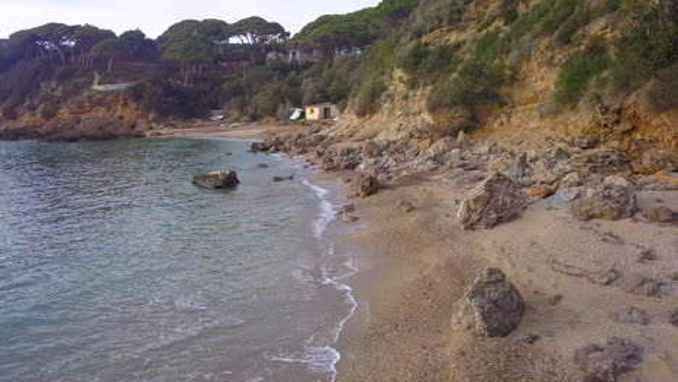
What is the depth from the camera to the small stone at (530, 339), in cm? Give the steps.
Opposite edges: (522, 336), (539, 339)
True span across the line of sight: about 26.6 cm
Apparent span = sqrt((539 - 522)^2 + (339 - 336)^2) = 17 px
Focal length: about 570 px
Distance from the camera = focal length * true span / apparent span = 570 * 26.6 / 17 = 891.9 cm
